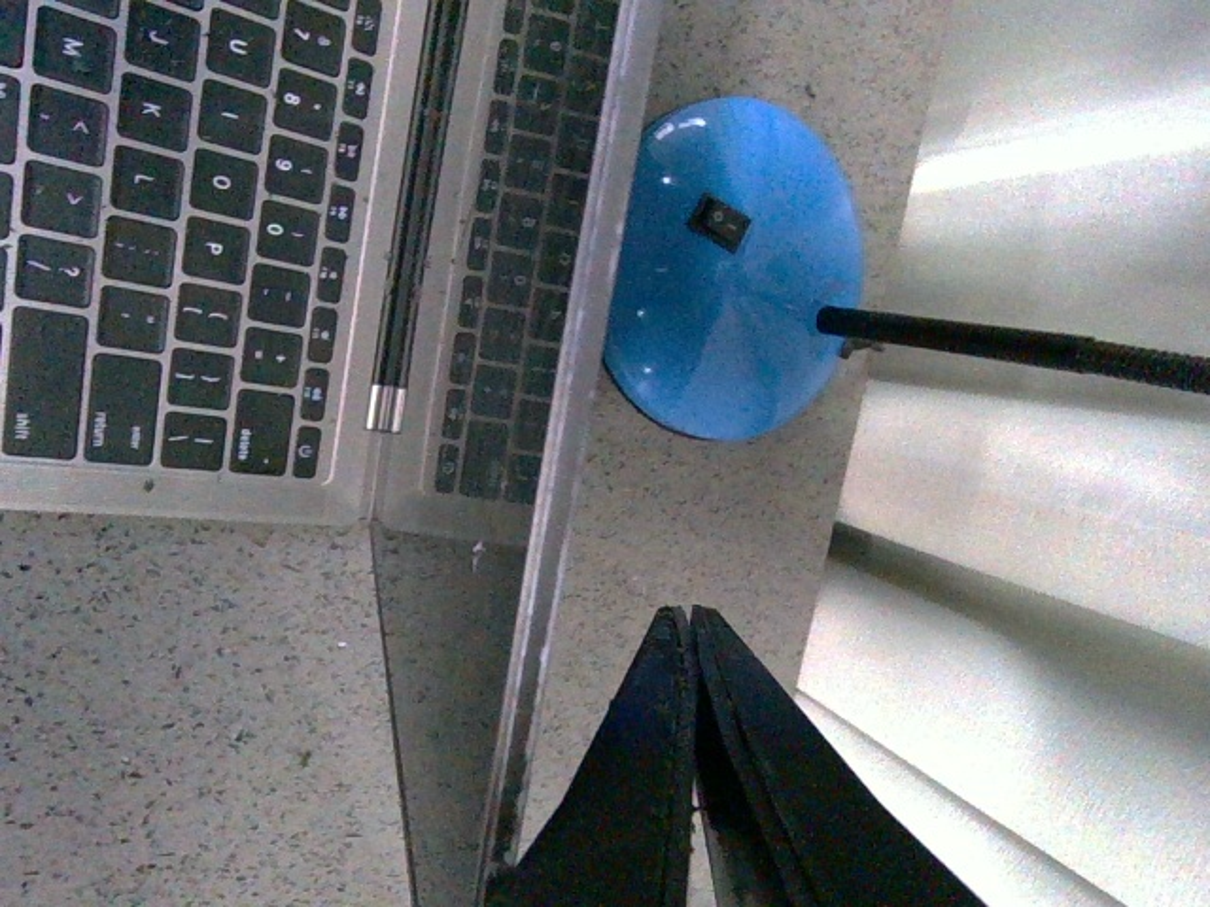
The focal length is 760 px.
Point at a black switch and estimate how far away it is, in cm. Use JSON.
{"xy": [719, 223], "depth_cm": 27.5}
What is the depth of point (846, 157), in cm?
34.7
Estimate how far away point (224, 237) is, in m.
0.218
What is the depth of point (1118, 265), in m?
0.294
